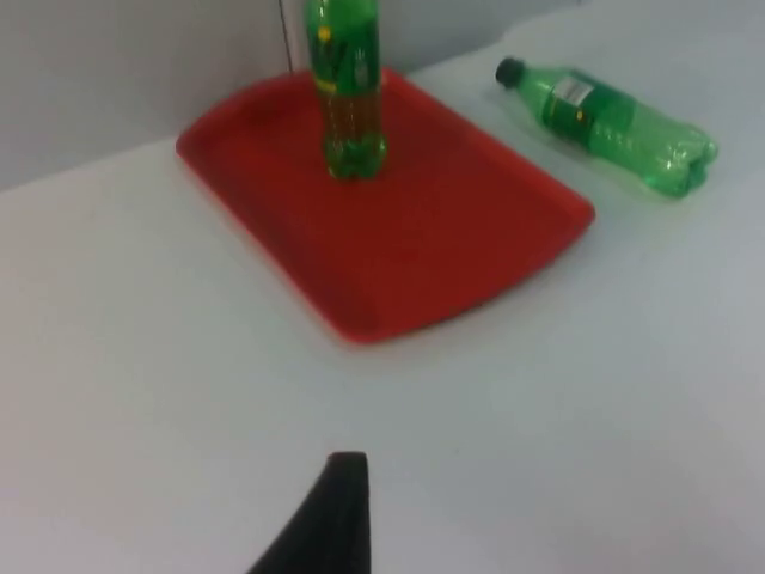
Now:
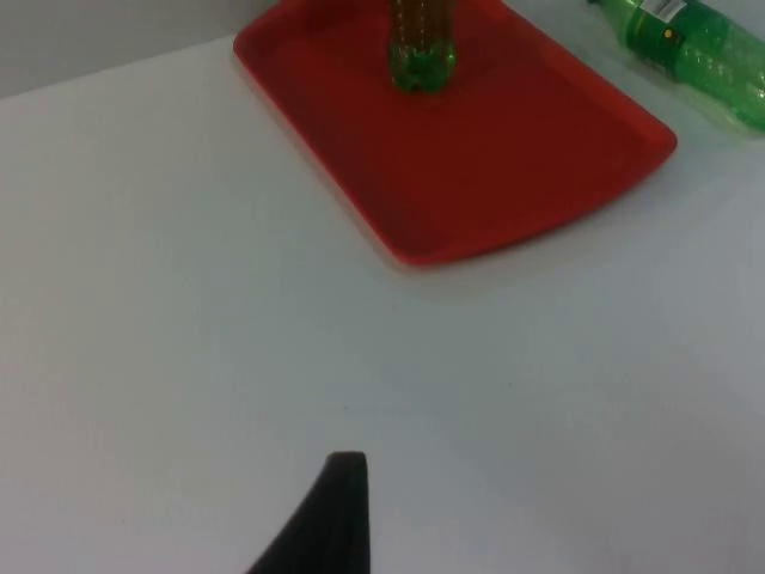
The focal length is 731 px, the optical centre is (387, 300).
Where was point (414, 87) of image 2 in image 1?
[350, 176]
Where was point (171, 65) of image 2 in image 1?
[116, 169]
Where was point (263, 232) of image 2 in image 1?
[214, 325]
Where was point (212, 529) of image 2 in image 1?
out of view
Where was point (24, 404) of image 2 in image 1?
out of view
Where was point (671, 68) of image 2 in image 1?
[585, 145]
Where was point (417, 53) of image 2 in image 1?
[351, 145]
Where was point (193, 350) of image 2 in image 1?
[150, 449]
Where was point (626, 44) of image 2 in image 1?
[544, 124]
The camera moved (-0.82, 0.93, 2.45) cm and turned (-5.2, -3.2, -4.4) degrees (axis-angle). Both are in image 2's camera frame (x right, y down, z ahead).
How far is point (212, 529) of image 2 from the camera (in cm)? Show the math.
Same point in image 1: out of view, so can't triangulate
Estimated depth ≈ 40.8 cm
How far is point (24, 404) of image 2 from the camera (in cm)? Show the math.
Same point in image 1: out of view, so can't triangulate
Estimated depth ≈ 46.5 cm
